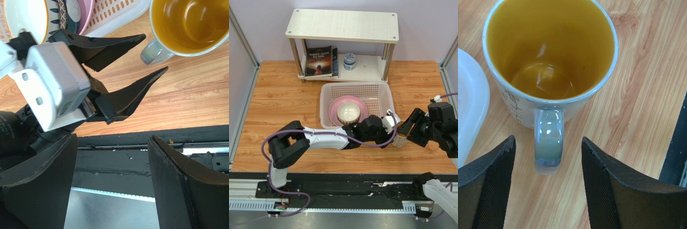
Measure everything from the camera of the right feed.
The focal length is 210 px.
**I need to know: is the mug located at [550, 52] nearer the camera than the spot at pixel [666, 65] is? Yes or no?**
Yes.

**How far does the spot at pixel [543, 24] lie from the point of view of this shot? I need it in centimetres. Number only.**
16.4

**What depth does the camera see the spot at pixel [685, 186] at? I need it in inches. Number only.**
10.4

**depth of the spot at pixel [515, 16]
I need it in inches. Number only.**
5.7

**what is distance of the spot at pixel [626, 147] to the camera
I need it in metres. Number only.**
0.252

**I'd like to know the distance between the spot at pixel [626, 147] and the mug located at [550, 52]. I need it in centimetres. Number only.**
14.0

